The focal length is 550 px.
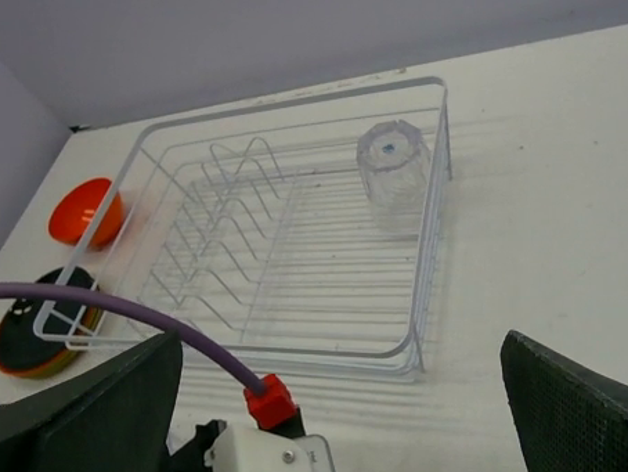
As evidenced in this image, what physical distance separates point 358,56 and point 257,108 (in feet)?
0.59

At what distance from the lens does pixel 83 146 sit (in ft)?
3.32

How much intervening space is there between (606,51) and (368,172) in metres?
0.35

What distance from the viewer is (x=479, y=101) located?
671mm

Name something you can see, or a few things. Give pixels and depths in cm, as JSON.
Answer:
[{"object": "dish rack", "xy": [289, 238], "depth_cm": 65.8}]

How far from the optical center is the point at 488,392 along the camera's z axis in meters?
0.45

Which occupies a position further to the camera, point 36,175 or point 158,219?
point 36,175

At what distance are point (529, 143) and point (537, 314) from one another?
217 mm

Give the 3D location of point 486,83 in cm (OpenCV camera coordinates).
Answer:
(21.8, -19.3, 68.6)

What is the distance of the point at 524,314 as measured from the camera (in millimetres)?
481

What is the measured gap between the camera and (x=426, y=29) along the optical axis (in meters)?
0.76

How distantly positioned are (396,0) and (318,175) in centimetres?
25.9

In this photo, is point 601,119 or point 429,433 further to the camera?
point 601,119

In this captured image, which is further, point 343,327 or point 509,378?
point 343,327

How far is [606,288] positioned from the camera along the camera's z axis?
0.46m

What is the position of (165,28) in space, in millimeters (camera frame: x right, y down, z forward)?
(-227, -317, 855)

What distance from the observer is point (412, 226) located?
58.8 cm

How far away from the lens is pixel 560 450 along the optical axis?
105mm
